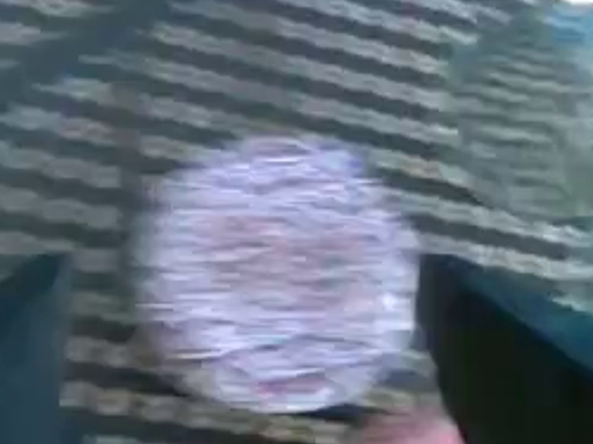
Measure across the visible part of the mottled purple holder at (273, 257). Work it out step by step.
Physical size ≈ 5.7 cm
Opposite edges: (273, 138), (273, 411)
Apparent size = 411 - 138 = 273 px
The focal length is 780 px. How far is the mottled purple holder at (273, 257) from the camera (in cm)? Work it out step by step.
Depth = focal length × physical size / apparent size = 780 × 5.7 / 273 = 16.3 cm
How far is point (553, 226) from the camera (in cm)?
21.9
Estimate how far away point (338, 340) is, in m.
0.16
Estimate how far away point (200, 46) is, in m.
0.21
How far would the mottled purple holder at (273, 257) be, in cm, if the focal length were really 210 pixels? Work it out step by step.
Depth = focal length × physical size / apparent size = 210 × 5.7 / 273 = 4.4 cm
